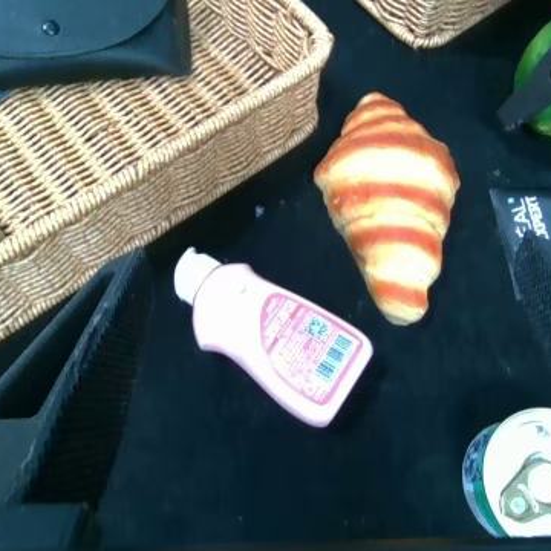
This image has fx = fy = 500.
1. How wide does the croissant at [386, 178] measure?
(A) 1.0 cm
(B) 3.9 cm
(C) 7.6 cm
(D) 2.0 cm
C
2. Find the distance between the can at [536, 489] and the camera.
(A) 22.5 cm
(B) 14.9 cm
A
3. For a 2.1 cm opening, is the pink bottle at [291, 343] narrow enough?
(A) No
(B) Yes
A
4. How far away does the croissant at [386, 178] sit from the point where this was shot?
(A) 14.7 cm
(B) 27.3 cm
B
